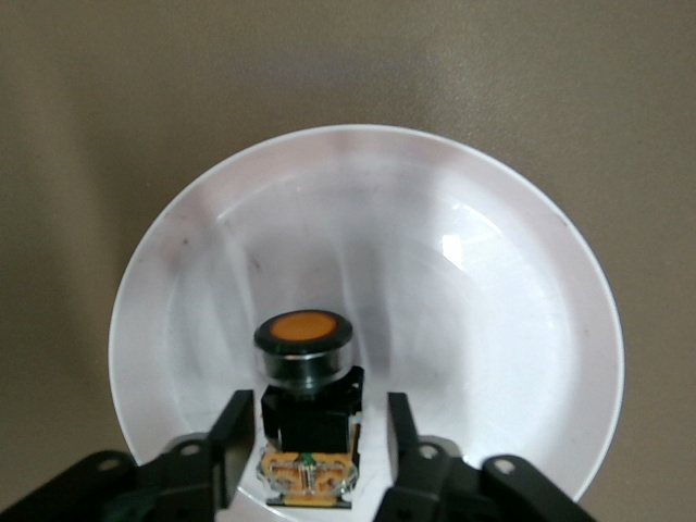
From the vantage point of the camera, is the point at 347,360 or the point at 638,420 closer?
the point at 347,360

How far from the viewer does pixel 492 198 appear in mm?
140

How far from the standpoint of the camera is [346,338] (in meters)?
0.142

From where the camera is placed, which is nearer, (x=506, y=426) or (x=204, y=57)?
(x=204, y=57)

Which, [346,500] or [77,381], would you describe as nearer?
[346,500]

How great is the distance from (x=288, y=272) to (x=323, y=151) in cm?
4.7

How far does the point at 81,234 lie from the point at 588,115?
191 millimetres

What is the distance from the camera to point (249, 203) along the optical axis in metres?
0.150

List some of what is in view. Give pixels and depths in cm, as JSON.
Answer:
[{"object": "pale pink plate", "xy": [491, 306], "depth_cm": 15.5}, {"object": "orange switch", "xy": [303, 358], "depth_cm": 13.5}]

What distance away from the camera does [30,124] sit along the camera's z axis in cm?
15.3

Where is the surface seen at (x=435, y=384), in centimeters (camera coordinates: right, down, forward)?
(3.3, 4.8, 16.4)

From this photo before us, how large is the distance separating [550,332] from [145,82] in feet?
0.562

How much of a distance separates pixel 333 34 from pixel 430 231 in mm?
75

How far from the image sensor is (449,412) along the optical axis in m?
0.166

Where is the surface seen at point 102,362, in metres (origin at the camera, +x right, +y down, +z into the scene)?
(-0.103, 0.042, 0.173)

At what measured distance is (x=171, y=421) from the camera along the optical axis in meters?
0.169

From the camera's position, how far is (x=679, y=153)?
0.144 m

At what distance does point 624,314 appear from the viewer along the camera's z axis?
158mm
